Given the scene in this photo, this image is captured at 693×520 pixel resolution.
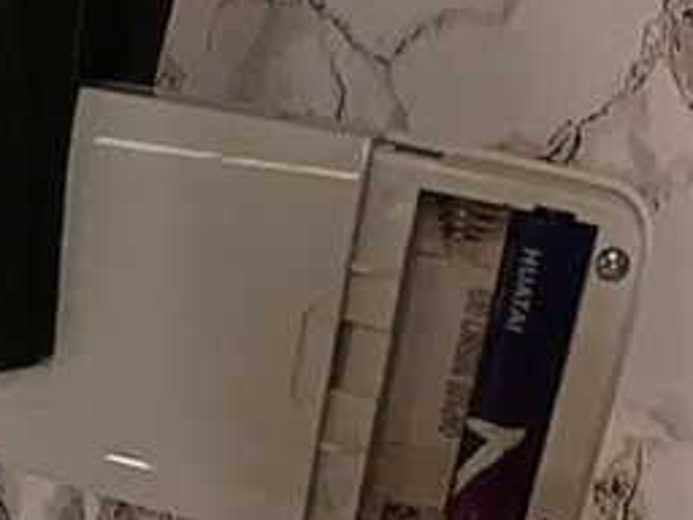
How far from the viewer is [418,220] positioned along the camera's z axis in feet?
0.354

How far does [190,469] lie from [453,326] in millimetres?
39

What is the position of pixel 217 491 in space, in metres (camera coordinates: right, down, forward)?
(-0.017, 0.030, 0.117)

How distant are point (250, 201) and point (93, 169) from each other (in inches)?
0.81

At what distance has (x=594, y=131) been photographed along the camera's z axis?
22.5 cm

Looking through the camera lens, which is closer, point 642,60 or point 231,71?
point 642,60

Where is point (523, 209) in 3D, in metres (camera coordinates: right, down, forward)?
(0.021, -0.006, 0.105)

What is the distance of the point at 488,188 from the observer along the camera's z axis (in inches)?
4.14

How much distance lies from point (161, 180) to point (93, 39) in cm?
3.2

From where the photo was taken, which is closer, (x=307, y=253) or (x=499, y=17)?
(x=307, y=253)

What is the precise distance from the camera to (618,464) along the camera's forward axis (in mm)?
223

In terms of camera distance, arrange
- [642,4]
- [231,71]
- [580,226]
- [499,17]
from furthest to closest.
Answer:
[231,71] > [499,17] > [642,4] > [580,226]

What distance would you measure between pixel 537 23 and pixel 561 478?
153 millimetres

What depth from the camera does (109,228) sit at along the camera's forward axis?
112 mm

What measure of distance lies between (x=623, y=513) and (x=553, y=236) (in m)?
0.143

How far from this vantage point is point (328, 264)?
0.108 meters

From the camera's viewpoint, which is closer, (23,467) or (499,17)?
(23,467)

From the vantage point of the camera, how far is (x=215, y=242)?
0.110m

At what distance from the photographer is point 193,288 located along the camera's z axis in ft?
0.365

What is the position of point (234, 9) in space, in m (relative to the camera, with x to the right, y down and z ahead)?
(-0.036, -0.080, 0.284)

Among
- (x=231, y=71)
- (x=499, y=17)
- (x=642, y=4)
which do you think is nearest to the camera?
(x=642, y=4)

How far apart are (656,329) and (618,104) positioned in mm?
57

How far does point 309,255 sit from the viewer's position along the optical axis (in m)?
0.108
